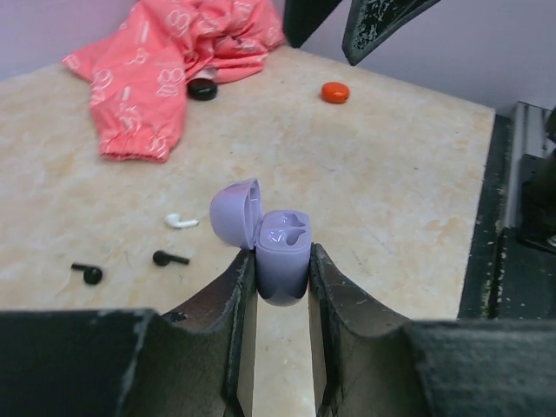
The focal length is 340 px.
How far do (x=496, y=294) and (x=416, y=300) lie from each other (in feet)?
0.27

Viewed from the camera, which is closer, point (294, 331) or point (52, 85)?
point (294, 331)

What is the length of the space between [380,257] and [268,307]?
4.99 inches

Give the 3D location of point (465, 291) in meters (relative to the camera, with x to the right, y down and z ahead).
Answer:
(0.178, 0.080, 0.327)

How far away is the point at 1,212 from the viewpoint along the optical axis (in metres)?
0.34

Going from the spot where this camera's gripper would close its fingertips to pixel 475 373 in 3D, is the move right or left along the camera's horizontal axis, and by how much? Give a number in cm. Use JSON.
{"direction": "right", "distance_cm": 1.7}

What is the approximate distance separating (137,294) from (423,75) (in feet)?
2.21

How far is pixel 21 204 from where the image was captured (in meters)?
0.35

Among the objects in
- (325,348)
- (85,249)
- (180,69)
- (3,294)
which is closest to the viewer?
(325,348)

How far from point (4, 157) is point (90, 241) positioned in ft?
0.61

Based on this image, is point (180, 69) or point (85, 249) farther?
point (180, 69)

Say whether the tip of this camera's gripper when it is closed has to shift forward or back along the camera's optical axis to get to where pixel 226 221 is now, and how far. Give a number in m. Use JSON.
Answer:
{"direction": "back", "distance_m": 0.030}

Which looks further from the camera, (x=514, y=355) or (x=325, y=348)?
(x=325, y=348)

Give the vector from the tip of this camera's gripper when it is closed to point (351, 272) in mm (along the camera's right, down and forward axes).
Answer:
(65, 42, 177)

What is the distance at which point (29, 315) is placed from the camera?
0.04m

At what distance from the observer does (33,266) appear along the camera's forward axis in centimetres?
29.8

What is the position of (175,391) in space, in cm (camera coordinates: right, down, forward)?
(-1.4, 2.5, 4.5)

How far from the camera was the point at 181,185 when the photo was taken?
392 mm

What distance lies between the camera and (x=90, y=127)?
17.95 inches

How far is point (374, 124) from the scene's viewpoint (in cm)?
53.3

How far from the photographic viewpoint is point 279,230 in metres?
0.13

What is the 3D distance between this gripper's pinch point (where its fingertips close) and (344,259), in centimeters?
19.9

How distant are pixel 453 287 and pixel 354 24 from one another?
0.902 feet

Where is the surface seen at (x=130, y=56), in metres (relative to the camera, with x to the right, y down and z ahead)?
(-0.234, -0.234, 0.518)

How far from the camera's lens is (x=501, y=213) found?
0.41 m

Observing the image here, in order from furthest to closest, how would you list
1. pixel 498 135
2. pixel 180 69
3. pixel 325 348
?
1. pixel 498 135
2. pixel 180 69
3. pixel 325 348

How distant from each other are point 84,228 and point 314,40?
0.63 metres
